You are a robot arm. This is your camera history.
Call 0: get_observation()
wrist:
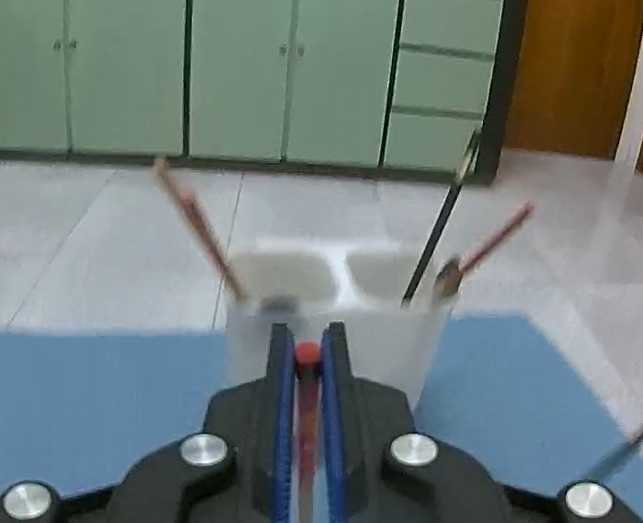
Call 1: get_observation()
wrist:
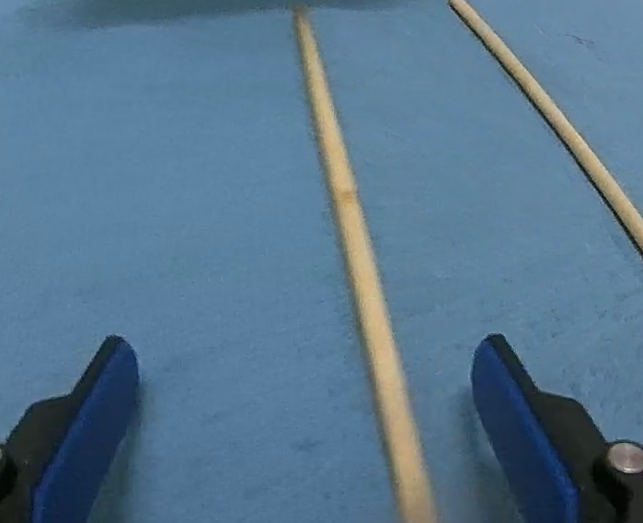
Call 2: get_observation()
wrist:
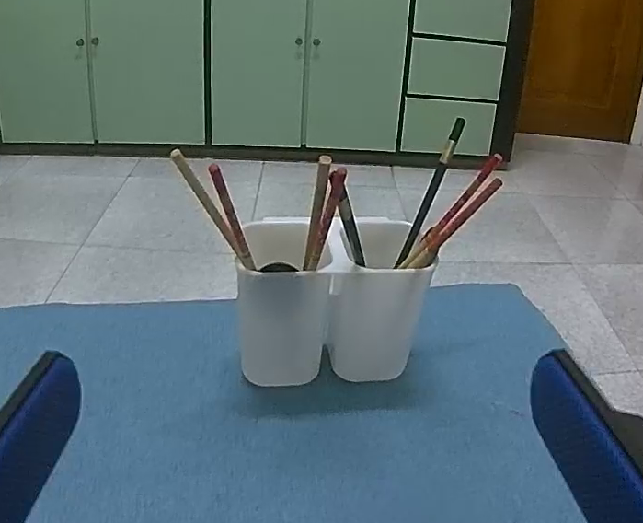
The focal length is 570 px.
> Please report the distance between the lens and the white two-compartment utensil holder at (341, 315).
Around 0.45 metres
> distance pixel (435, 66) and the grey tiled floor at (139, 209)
Around 1.19 metres
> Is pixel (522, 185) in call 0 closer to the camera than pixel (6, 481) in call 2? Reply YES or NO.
NO
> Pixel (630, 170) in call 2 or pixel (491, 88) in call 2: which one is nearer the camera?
Pixel (491, 88) in call 2
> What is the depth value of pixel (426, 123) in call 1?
Around 0.18 metres
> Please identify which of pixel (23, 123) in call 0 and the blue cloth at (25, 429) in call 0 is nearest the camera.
The blue cloth at (25, 429) in call 0
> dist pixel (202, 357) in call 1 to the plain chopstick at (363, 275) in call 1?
Around 0.04 metres
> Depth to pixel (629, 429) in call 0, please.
Around 1.10 metres
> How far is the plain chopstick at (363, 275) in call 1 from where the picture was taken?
Around 0.14 metres
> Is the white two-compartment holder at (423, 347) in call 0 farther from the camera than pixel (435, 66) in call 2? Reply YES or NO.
NO
